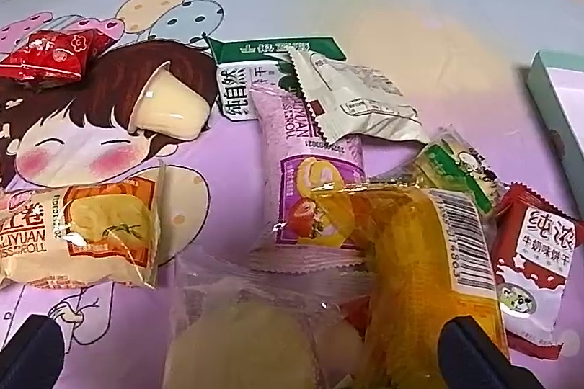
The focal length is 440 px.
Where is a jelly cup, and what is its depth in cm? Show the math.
Pixel: (171, 112)
Opposite edges: (141, 92), (205, 124)
Size in the image = sqrt((205 - 141)^2 + (124 - 92)^2) = 72 px
Actual size ≈ 4.2 cm
Distance = focal length * actual size / size in the image = 440 * 4.2 / 72 = 25.7 cm
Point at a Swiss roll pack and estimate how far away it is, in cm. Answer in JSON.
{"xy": [74, 238], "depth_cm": 19.1}
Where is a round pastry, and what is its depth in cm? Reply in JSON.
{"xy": [240, 371], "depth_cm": 15.1}
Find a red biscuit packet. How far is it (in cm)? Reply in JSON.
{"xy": [535, 264], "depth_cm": 17.0}
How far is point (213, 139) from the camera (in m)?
0.260
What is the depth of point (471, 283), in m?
0.132
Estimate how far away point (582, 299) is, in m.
0.177
